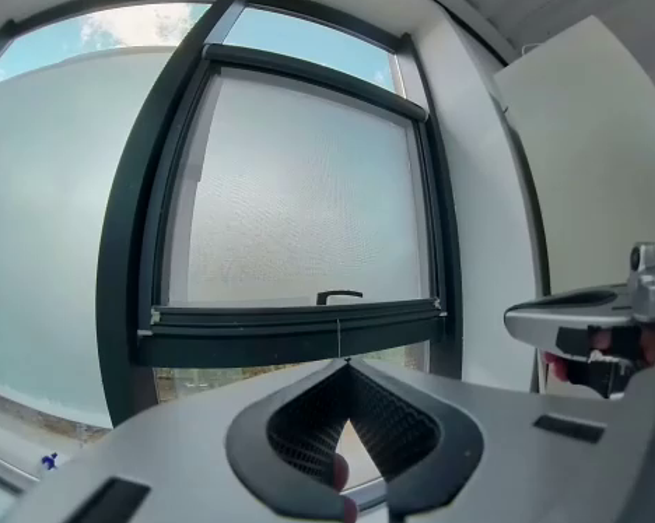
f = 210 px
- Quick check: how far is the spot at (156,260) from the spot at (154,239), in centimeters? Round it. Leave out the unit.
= 4
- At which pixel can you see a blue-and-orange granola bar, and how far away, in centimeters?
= can't see any blue-and-orange granola bar
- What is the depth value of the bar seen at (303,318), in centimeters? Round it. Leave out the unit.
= 49
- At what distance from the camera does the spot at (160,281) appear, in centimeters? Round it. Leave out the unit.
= 41
